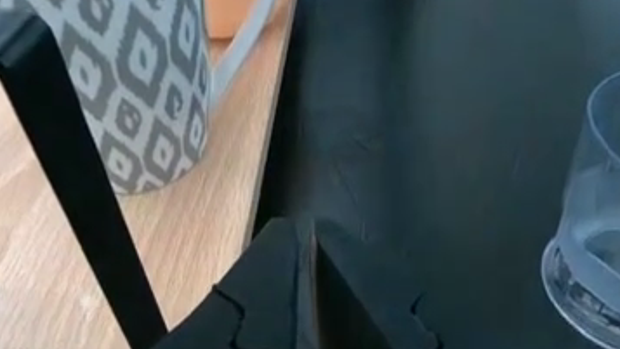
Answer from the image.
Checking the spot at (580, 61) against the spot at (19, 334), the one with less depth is the spot at (19, 334).
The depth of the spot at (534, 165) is 27.2 cm.
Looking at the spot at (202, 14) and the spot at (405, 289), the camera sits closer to the spot at (405, 289).
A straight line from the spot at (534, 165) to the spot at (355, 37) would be 13.9 cm long.
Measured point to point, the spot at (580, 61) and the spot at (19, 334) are 30.9 cm apart.
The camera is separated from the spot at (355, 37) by 35.5 cm.
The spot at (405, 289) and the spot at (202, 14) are 14.6 cm apart.
